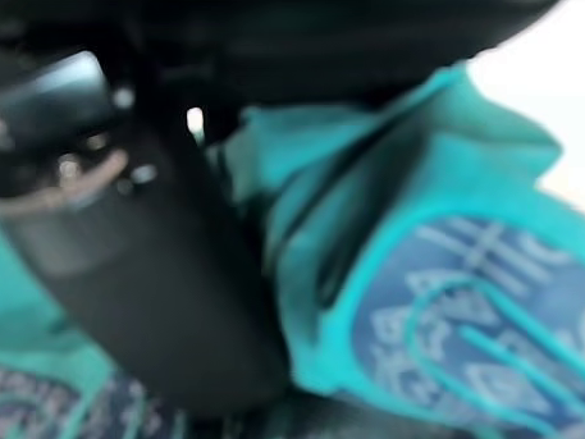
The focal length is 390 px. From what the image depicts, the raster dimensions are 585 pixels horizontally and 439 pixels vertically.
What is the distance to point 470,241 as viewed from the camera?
3.25 inches

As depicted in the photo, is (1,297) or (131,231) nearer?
(131,231)

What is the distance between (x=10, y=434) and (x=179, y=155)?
9.2 cm

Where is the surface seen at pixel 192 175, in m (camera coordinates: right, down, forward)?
(-0.018, -0.008, 0.069)

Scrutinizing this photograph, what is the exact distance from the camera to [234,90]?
0.233 ft

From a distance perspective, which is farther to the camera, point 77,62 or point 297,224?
point 297,224

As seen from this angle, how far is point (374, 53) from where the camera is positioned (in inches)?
2.51

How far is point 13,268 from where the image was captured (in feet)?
0.354

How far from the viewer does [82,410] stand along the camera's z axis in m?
0.100

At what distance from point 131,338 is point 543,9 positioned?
9.5 cm

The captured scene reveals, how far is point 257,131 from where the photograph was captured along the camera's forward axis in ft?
0.297

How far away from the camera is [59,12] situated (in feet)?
0.179

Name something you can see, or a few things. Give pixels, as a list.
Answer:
- teal cloth (487, 265)

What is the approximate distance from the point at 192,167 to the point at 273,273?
3.1cm

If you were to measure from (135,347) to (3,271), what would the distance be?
6.0cm

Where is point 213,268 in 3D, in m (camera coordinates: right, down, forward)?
(-0.015, 0.009, 0.075)

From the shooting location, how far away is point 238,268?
8.0 cm

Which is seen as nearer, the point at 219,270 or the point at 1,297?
the point at 219,270
